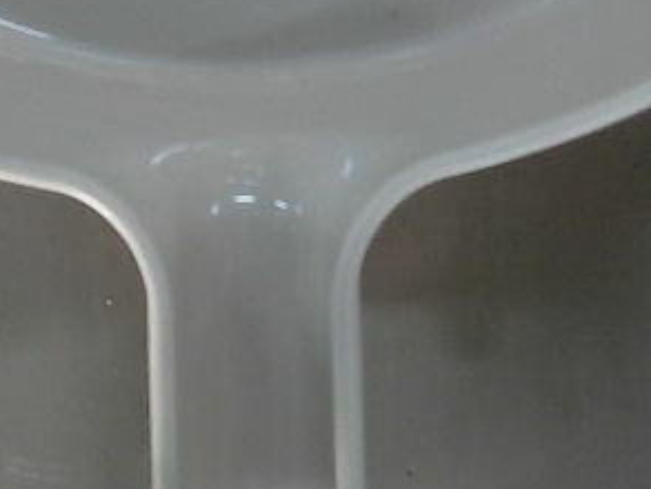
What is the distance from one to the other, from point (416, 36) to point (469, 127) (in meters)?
0.05

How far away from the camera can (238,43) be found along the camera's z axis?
20.2 cm

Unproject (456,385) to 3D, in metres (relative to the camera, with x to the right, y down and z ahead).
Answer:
(0.028, 0.030, 0.224)

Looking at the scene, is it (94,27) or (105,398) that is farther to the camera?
(105,398)

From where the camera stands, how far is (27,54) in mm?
191

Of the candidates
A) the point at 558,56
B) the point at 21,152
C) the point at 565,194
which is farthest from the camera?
the point at 565,194

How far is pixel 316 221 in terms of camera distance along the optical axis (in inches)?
6.47

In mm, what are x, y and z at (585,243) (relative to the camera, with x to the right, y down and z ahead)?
(53, 0, 218)

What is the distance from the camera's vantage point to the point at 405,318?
22.0 centimetres

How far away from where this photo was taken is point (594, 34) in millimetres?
187

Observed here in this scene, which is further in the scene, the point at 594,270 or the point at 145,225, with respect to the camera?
the point at 594,270

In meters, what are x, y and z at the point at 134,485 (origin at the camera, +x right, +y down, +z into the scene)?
(-0.043, 0.054, 0.227)

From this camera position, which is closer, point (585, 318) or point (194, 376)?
point (194, 376)

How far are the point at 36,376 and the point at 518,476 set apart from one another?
10.8 cm

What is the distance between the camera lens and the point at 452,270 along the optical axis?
0.22 metres

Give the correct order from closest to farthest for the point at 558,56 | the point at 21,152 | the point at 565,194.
the point at 21,152, the point at 558,56, the point at 565,194

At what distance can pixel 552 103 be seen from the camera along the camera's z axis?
16.6 cm

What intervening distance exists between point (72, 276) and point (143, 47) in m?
0.05

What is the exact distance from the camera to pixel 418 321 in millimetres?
220

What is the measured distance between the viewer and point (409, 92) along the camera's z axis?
18.1cm
